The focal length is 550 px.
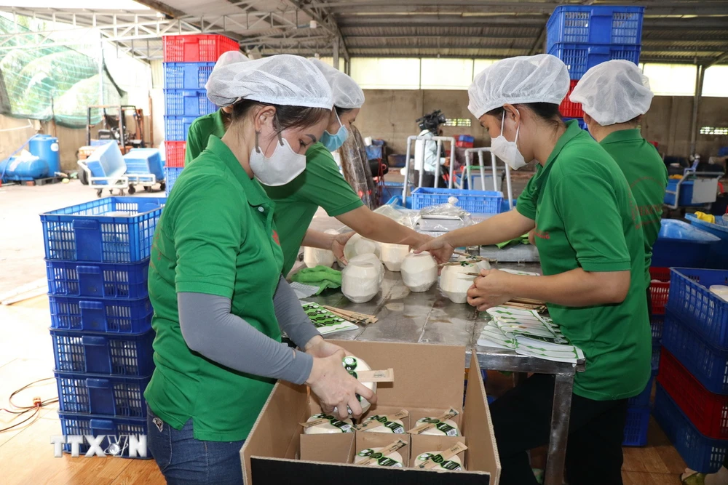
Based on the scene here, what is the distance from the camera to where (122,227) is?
2.51 meters

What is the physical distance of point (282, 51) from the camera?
1666 centimetres

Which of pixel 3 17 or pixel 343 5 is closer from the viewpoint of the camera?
pixel 343 5

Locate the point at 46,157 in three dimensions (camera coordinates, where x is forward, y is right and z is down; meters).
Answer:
(13.32, -7.71, -2.07)

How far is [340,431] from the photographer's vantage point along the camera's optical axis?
55.2 inches

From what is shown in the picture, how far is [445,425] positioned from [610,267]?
584mm

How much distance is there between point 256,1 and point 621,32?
34.2 ft

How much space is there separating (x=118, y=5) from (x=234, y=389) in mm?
13545

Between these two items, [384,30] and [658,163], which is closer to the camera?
[658,163]

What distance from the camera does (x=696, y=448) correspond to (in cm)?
260

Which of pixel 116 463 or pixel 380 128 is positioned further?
pixel 380 128

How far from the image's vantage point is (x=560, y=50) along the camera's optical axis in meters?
3.87

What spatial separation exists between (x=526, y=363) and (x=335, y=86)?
1397 millimetres

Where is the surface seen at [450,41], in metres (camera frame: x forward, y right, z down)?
(15.48, 2.46, -5.70)

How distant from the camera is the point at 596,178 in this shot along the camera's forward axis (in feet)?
4.50

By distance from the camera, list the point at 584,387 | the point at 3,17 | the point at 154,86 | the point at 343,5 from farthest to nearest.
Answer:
the point at 154,86 → the point at 3,17 → the point at 343,5 → the point at 584,387

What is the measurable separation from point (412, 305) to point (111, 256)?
146cm

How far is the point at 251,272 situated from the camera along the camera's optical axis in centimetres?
110

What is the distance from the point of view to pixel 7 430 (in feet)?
9.79

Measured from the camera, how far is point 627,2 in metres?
11.2

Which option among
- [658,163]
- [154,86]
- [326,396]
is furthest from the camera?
[154,86]

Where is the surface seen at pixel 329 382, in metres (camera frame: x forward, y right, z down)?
(1.10, -0.07, 0.28)

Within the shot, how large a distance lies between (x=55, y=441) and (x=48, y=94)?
14.7 m
